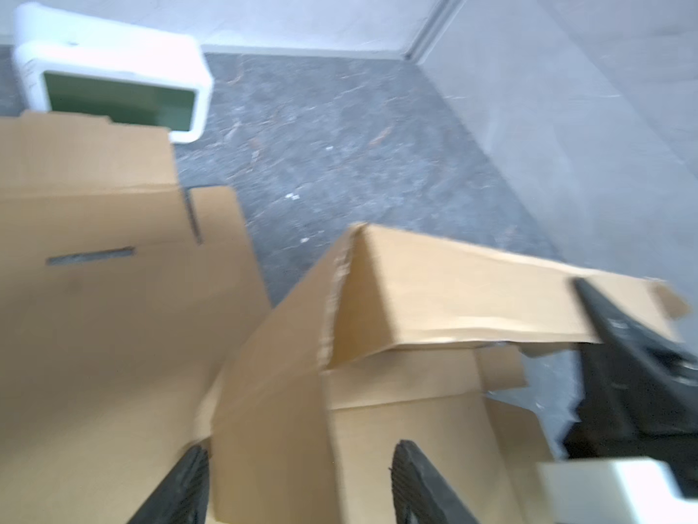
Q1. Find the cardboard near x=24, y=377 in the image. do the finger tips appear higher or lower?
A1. Lower

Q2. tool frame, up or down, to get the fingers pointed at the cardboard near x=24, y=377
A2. Down

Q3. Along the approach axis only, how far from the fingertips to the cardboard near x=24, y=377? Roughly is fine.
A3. 10 centimeters

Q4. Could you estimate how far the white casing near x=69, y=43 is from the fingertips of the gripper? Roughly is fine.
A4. 29 centimeters

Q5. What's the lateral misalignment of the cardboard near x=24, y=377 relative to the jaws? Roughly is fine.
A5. Left by 17 centimeters

